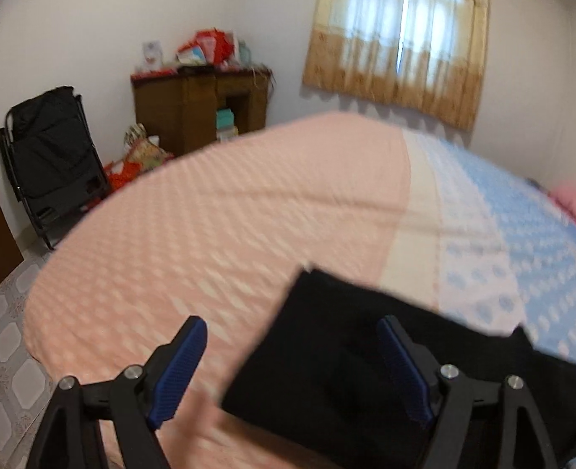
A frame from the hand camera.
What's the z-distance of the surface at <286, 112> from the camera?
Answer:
about 2255 millimetres
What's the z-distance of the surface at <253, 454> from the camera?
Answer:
about 96 millimetres
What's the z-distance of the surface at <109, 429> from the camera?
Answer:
about 89 millimetres
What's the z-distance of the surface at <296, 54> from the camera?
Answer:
about 1909 millimetres
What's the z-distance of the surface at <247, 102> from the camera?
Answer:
about 1967 millimetres
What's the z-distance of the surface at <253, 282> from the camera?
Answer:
about 200 millimetres
